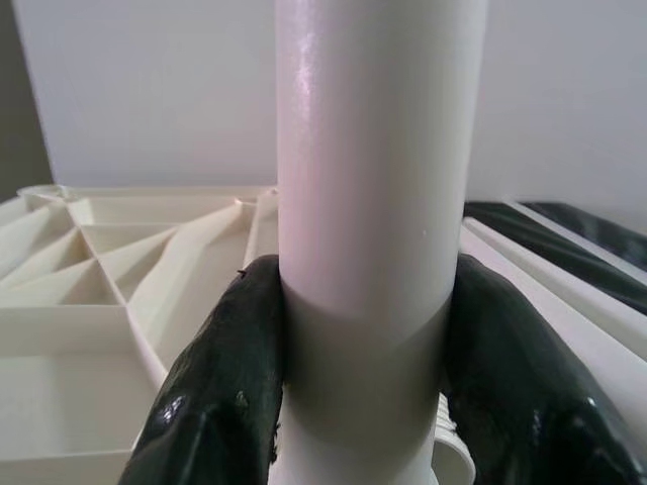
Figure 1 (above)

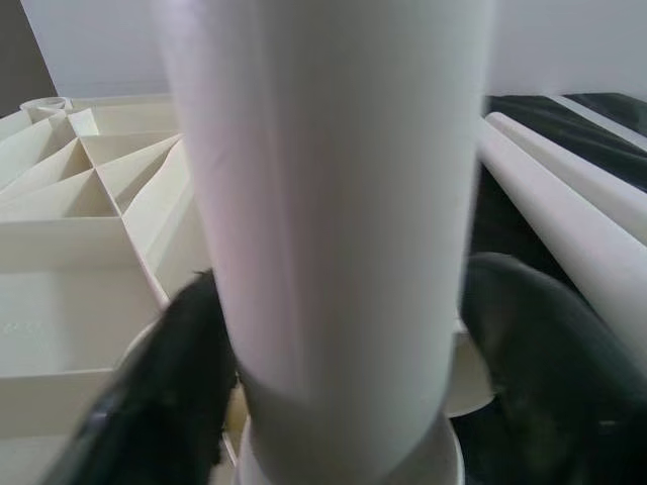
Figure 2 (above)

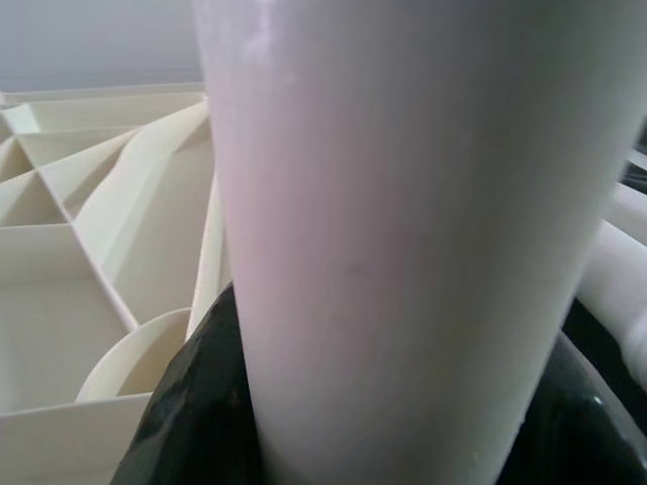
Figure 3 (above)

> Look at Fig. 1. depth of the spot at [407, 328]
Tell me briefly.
About 7.0 cm from the camera.
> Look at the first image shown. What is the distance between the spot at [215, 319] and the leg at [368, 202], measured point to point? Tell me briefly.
~3.1 cm
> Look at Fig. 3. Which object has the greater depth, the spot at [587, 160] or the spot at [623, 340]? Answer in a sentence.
My answer is the spot at [623, 340].
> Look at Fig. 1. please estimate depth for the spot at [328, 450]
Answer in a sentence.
I'd estimate 7.9 cm.
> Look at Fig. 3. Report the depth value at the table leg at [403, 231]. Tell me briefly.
4.9 cm, roughly.
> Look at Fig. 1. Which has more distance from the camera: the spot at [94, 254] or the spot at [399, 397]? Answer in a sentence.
I think the spot at [94, 254].
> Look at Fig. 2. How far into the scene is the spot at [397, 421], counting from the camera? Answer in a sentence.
The depth is 6.3 cm.
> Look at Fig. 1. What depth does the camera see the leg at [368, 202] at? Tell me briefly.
Somewhere near 6.5 cm.
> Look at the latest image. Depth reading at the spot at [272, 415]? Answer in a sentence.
I'd say 5.7 cm.
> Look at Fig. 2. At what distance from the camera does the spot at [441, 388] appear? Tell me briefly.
6.8 cm, roughly.
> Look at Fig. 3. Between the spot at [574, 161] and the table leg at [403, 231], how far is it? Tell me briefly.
About 2.1 cm apart.
